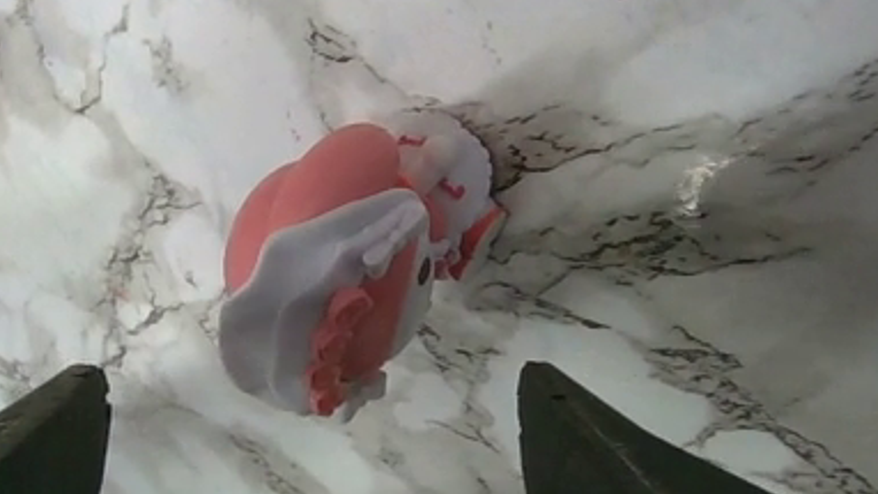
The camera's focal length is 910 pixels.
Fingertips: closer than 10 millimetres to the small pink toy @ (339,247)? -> No
